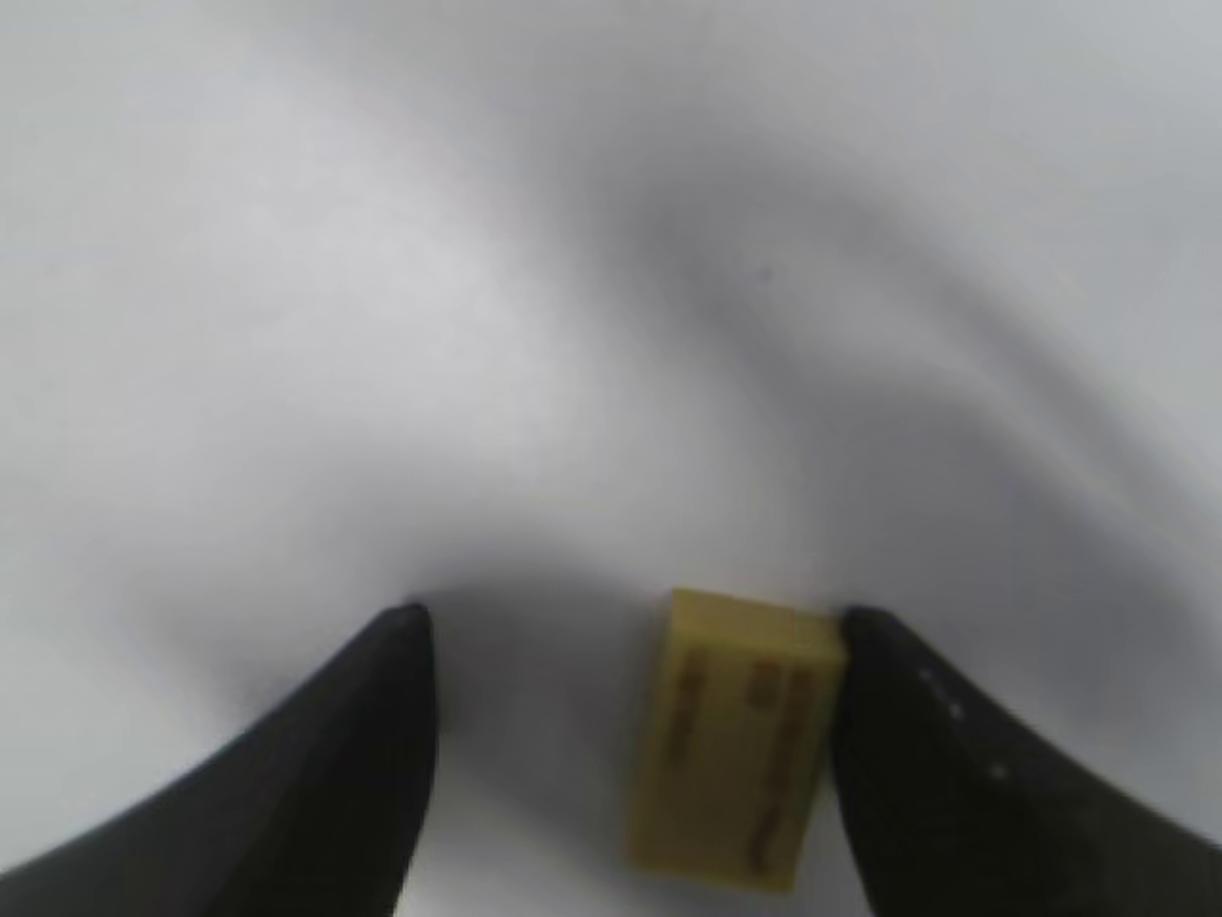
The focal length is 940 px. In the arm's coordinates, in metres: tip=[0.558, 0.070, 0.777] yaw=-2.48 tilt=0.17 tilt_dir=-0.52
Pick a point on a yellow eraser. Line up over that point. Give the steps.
Yellow eraser: at (739, 763)
Spot straight below the gripper: (632, 691)
Error right in the image ≈ 0.013 m
Error up in the image ≈ -0.004 m
Image right, in the arm's axes = (cos(yaw), sin(yaw)) = (cos(-2.48), sin(-2.48)) = (-0.789, -0.614)
Image up, in the arm's axes = (-sin(yaw), cos(yaw)) = (0.614, -0.789)
Move = error right × image right + error up × image up = 0.013 × (-0.789, -0.614) + (-0.004) × (0.614, -0.789) = (-0.013, -0.005) m
New position = tip + move = (0.558, 0.070) + (-0.013, -0.005) = (0.545, 0.065) m
Length of the move = √((-0.013)² + (-0.005)²) = 0.014 m
Lined up to begin with (within 0.02 m)? 0.014 < 0.02, so yes
